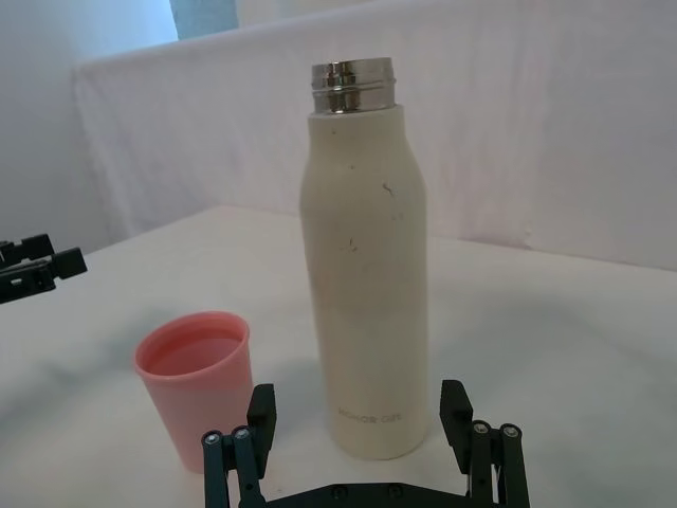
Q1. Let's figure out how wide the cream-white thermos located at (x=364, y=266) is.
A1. Just about 6.2 centimeters.

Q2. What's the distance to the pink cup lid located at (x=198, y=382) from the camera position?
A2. The pink cup lid located at (x=198, y=382) sits about 22.2 centimeters away.

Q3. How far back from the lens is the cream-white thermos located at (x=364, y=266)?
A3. Close to 20.2 centimeters.

